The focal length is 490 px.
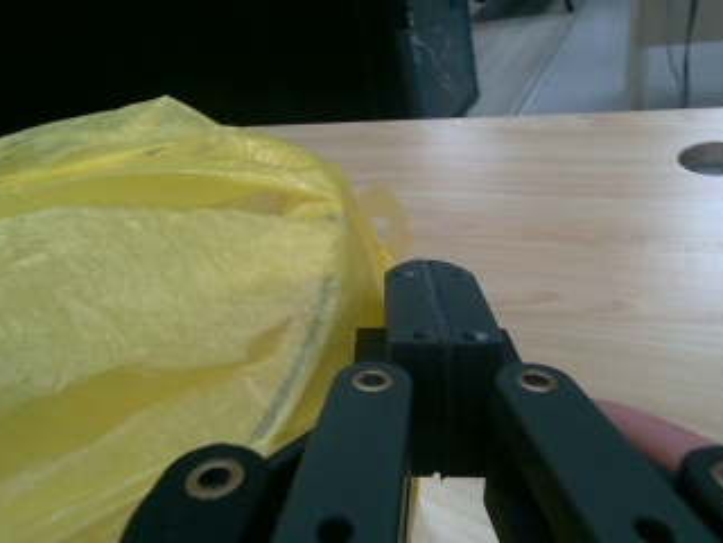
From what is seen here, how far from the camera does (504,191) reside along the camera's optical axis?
1.245 feet

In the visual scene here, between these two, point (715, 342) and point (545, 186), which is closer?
point (715, 342)

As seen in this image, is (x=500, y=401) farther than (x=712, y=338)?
No

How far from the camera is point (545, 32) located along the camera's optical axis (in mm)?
2577

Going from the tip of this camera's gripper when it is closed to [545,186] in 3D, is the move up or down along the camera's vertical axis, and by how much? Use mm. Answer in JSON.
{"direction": "up", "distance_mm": 71}

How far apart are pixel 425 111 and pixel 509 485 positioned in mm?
1640

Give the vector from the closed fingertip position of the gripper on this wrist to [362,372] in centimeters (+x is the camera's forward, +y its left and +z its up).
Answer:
(-4.0, 1.4, -0.8)

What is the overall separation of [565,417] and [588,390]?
0.629ft

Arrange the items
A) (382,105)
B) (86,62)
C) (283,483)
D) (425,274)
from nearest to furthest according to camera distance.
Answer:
(283,483), (425,274), (86,62), (382,105)

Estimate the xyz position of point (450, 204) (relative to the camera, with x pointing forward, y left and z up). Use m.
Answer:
(0.384, -0.071, 0.052)

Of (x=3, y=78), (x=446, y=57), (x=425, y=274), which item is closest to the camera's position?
(x=425, y=274)

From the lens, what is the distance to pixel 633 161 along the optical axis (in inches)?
14.30

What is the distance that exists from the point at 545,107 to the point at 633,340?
1.885m

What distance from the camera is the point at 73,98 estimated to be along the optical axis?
115.4 cm

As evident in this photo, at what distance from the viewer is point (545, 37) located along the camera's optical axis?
2.517 meters

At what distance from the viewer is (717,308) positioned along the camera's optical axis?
9.58 inches

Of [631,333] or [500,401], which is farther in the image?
[631,333]

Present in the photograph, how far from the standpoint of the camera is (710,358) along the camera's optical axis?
22.4cm

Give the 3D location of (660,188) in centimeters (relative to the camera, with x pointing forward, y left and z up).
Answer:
(32.9, -20.8, 5.7)

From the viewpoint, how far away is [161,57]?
1.299 meters

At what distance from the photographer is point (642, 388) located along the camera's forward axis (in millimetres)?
222

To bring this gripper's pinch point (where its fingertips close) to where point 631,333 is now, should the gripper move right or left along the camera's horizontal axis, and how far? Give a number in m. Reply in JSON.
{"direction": "right", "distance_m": 0.126}

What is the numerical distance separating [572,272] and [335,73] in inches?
48.90

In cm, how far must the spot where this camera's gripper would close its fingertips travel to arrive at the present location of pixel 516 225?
25.2

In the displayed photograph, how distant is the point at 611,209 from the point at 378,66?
117.4 cm

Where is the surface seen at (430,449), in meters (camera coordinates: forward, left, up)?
(0.079, -0.011, -0.029)

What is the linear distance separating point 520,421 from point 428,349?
20 mm
